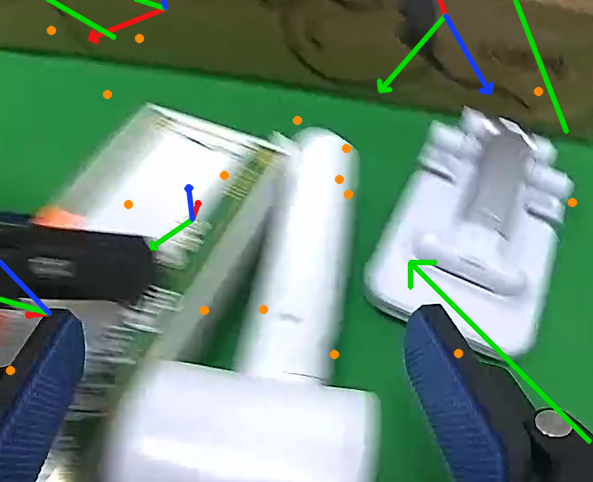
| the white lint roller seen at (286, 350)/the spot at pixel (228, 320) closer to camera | the white lint roller seen at (286, 350) |
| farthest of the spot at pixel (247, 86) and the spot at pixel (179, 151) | the spot at pixel (247, 86) |
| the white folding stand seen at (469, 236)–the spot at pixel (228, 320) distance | 0.10 m |
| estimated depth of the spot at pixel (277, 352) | 0.16 m |
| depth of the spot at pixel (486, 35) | 0.24 m |
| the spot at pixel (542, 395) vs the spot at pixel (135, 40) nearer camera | the spot at pixel (542, 395) |
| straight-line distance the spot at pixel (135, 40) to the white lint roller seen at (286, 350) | 0.21 m |
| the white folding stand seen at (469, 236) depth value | 0.21 m |
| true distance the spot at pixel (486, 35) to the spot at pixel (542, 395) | 0.17 m |
